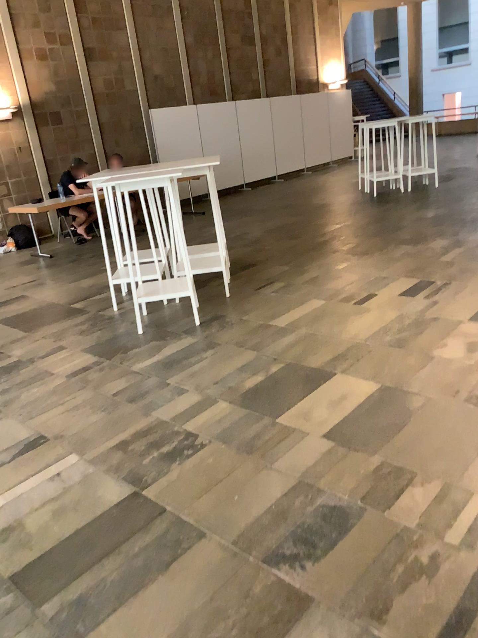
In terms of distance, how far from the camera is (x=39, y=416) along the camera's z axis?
3115 millimetres

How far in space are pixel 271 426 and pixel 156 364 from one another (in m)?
1.18

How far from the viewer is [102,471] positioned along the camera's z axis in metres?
2.52

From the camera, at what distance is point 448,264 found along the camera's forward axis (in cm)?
483

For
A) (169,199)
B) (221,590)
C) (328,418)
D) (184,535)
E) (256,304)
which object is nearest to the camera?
(221,590)

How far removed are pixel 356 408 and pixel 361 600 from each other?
117cm

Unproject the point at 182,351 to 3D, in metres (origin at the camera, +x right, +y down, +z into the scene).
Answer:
(-0.40, 0.28, 3.77)

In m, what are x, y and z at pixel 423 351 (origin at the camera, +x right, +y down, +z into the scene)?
(1.14, 0.24, 3.28)

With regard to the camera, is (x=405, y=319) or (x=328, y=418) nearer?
(x=328, y=418)

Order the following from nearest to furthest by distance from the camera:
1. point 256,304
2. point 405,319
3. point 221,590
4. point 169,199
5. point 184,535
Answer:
point 221,590 < point 184,535 < point 405,319 < point 169,199 < point 256,304

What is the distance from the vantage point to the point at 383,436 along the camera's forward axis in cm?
250

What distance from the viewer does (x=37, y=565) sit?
1993 millimetres

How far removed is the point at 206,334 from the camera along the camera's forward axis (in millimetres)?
4012

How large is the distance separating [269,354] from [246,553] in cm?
174

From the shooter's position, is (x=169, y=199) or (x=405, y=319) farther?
(x=169, y=199)

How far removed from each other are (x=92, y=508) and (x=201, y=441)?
0.62 metres

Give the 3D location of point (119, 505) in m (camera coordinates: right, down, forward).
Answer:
(-0.50, 0.82, 2.26)

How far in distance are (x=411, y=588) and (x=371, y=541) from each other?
24 centimetres

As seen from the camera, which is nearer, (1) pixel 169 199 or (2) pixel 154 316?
(1) pixel 169 199

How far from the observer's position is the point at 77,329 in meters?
4.50

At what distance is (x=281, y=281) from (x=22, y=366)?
2.35 meters

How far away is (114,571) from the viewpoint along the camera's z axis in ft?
6.30

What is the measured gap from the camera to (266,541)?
6.46ft
